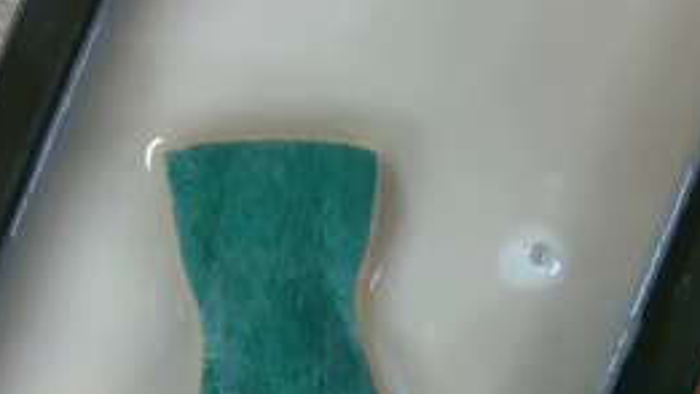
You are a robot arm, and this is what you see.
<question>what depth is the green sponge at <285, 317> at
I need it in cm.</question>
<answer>23.2 cm</answer>
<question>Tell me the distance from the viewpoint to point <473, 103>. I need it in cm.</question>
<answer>24.9 cm</answer>
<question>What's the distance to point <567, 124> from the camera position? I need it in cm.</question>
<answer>25.1 cm</answer>
